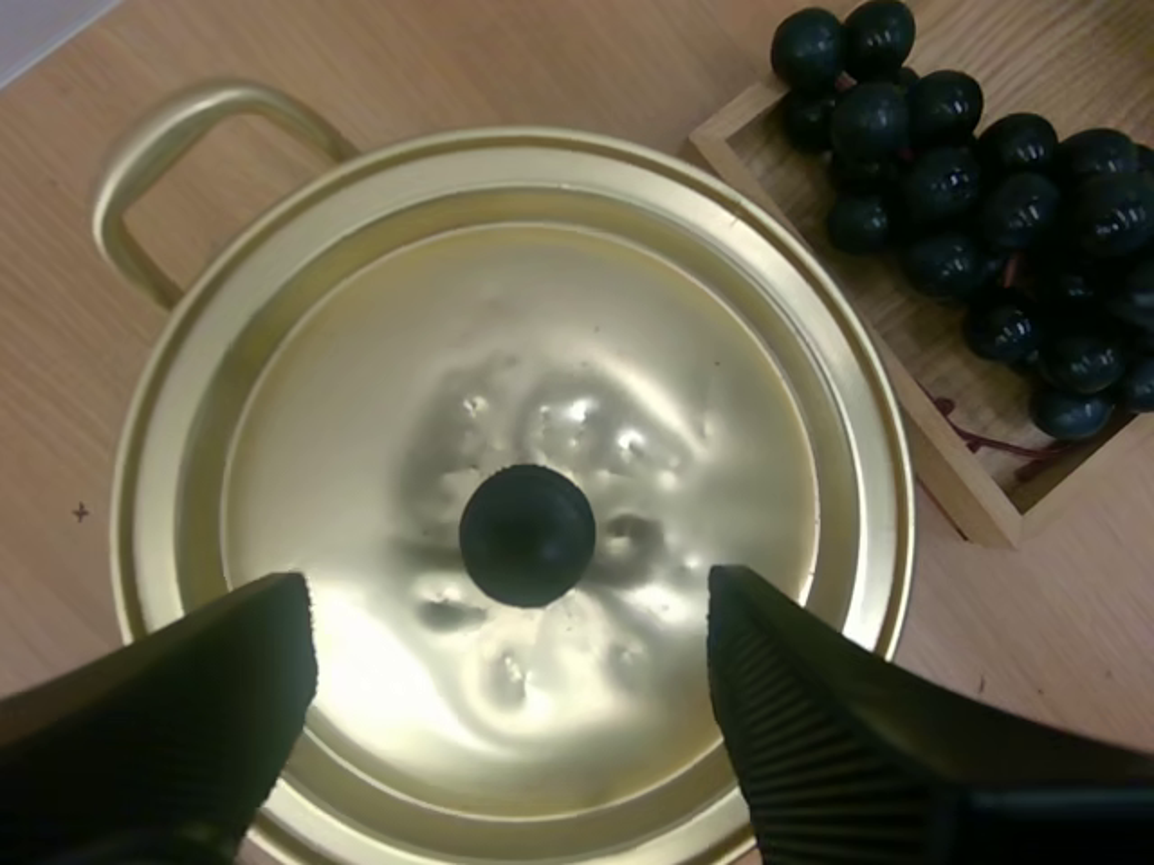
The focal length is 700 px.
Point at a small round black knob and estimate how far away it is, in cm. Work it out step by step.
Position in the image: (527, 530)
Edges: (488, 593), (565, 477)
Span in the image = √((565 − 488)² + (593 − 477)²) = 139 px
Actual span ≈ 2.6 cm
Distance from the camera = focal length × actual span ÷ span in the image = 700 × 2.6 ÷ 139 = 13.1 cm
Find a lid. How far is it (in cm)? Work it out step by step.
Position in the image: (475, 305)
Edges: (118, 496), (909, 496)
Span in the image = 909 − 118 = 791 px
Actual span ≈ 17.0 cm
Distance from the camera = focal length × actual span ÷ span in the image = 700 × 17.0 ÷ 791 = 15.0 cm
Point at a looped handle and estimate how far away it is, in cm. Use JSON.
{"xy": [177, 125], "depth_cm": 13.1}
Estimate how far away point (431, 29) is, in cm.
22.6
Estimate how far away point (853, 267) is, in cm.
22.6
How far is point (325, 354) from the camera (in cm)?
15.2
